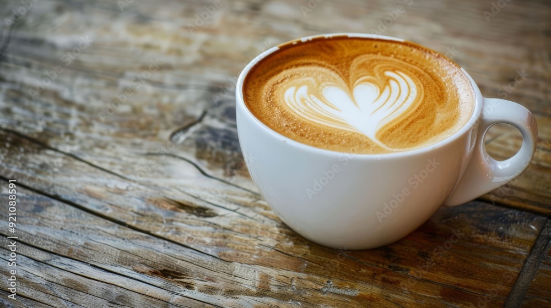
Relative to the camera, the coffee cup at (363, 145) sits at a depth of 30 cm.
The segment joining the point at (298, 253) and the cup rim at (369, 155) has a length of 7 cm.
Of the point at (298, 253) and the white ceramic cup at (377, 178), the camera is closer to the white ceramic cup at (377, 178).
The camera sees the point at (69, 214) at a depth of 35 cm.
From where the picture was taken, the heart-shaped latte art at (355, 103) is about 32 cm away.
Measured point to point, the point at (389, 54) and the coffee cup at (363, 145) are 7 cm apart.
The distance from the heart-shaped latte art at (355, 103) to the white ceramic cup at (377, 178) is 5 cm.
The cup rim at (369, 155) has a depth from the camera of 28 cm.
